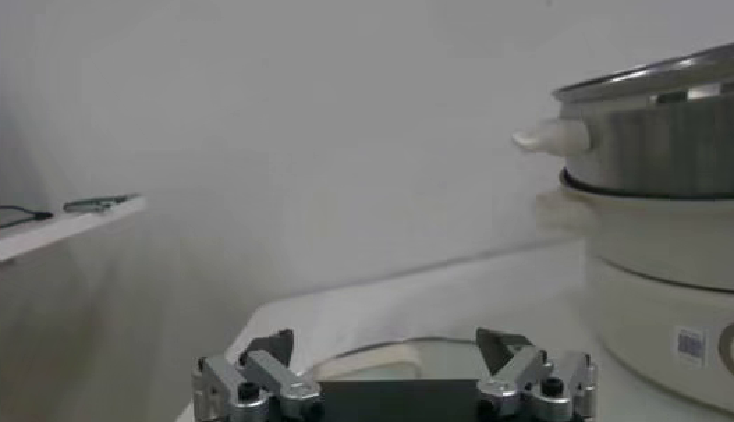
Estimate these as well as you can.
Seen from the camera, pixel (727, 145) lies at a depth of 24.5 cm.
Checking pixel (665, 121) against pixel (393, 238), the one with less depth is pixel (665, 121).
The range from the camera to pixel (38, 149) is 71.6 cm.
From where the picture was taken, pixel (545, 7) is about 60.9 cm away.
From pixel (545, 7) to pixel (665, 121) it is 40.6 cm.
